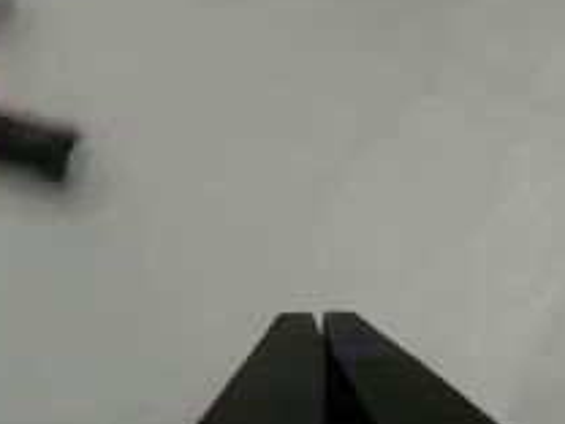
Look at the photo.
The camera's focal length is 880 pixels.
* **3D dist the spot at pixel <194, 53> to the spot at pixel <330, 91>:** 37 mm
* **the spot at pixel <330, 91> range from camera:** 227 mm
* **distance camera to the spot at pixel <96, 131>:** 220 mm
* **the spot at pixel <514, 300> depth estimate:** 215 mm
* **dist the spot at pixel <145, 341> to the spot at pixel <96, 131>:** 55 mm
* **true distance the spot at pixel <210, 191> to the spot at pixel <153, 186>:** 14 mm
